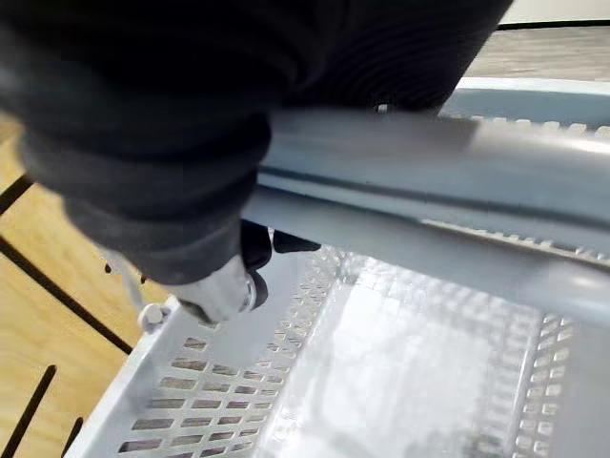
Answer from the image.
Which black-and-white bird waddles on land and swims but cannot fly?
A penguin
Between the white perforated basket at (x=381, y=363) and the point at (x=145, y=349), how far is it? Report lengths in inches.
Roughly 9.2 inches.
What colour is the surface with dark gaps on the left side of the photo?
It is a light yellowish-brown.
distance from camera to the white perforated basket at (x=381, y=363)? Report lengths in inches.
Roughly 11.7 inches.
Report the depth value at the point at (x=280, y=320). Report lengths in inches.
Roughly 10.6 inches.
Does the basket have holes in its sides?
Yes, its sides have rows of small holes.
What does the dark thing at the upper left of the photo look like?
It looks like a black, ribbed tube or sleeve with a silvery tip.
